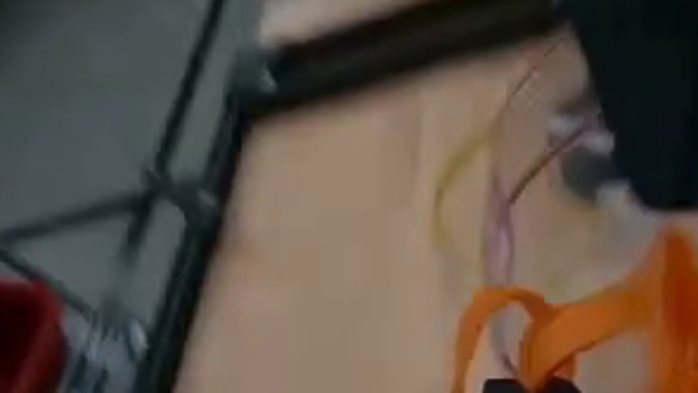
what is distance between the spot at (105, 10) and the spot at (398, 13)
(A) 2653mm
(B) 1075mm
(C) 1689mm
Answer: (A) 2653mm
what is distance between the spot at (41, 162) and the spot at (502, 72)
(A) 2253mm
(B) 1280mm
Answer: (A) 2253mm
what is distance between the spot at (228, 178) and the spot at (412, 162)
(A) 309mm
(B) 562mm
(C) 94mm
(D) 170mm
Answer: (D) 170mm
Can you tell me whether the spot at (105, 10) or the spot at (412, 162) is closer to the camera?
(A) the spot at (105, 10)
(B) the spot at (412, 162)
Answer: (B) the spot at (412, 162)
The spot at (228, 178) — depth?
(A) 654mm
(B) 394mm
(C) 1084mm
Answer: (A) 654mm
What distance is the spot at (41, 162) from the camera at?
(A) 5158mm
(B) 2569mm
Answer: (B) 2569mm
